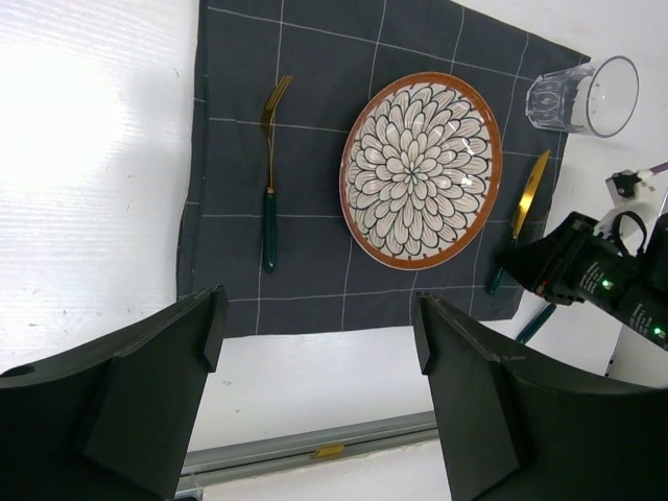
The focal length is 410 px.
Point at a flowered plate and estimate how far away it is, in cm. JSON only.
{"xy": [421, 174], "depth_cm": 46.3}
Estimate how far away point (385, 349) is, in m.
0.53
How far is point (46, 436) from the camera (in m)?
0.06
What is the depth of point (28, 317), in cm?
34.9
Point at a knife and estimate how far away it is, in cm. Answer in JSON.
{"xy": [534, 180], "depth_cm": 52.5}
